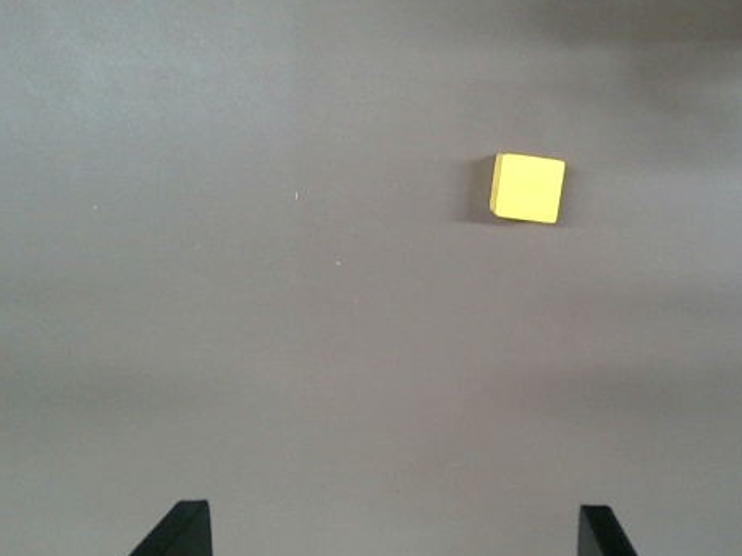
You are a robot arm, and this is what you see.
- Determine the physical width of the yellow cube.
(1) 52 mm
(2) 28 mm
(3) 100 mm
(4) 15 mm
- (1) 52 mm
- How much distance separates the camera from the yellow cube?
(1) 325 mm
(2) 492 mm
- (2) 492 mm
